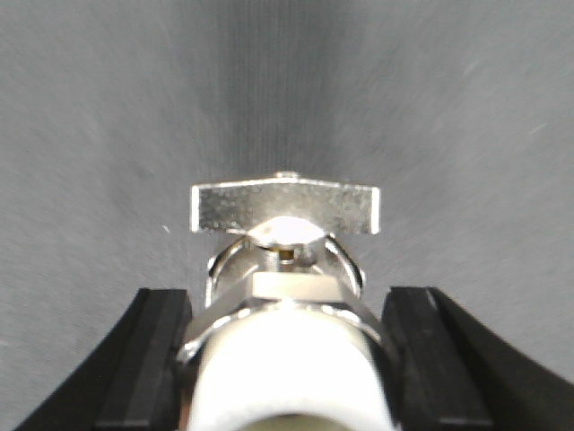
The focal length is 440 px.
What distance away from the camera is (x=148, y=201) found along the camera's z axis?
22.7 centimetres

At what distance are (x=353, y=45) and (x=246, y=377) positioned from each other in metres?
0.19

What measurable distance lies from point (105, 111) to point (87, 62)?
0.02 metres

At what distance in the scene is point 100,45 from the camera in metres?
0.21

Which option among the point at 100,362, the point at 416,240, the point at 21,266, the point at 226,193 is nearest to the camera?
the point at 100,362

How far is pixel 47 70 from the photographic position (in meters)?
0.21

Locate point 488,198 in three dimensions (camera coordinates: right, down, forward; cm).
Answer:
(11.1, -0.1, 24.6)

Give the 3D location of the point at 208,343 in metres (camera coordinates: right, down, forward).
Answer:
(-0.017, 0.030, 0.095)

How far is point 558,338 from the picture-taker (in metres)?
0.25

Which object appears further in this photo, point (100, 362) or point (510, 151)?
point (510, 151)

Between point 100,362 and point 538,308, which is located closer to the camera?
point 100,362

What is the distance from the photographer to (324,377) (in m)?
0.08

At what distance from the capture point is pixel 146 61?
0.697ft

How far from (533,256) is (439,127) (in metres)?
0.09

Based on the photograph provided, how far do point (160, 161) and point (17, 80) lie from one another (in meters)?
0.07

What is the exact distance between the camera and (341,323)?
0.309ft

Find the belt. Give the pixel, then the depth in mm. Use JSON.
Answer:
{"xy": [448, 136], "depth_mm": 241}

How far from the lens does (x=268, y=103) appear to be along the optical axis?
0.23m
